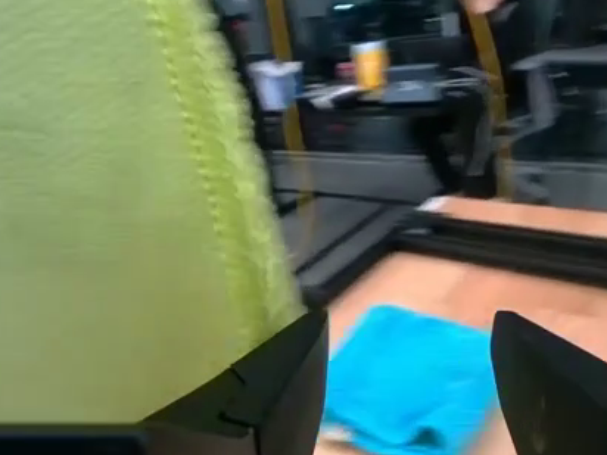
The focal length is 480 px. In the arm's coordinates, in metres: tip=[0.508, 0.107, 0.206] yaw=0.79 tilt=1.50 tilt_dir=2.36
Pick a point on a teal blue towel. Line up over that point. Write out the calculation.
Teal blue towel: pixel (411, 379)
Going straight down, the gripper lands: below the image
Gap right in the image ~ 0.000 m
Gap up in the image ~ 0.209 m
Image right, in the arm's axes = (cos(yaw), sin(yaw)) = (cos(0.79), sin(0.79)) = (0.704, 0.710)
Image up, in the arm's axes = (-sin(yaw), cos(yaw)) = (-0.710, 0.704)
Move = gap right * image right + gap up * image up = 0.000 * (0.704, 0.710) + 0.209 * (-0.710, 0.704) = (-0.148, 0.147) m
Goal = tip + move = (0.508, 0.107) + (-0.148, 0.147) = (0.360, 0.254) m
Distance to move = sqrt((-0.148)**2 + 0.147**2) = 0.209 m
Already lined up (within 0.02 m)? 0.209 >= 0.02, so no
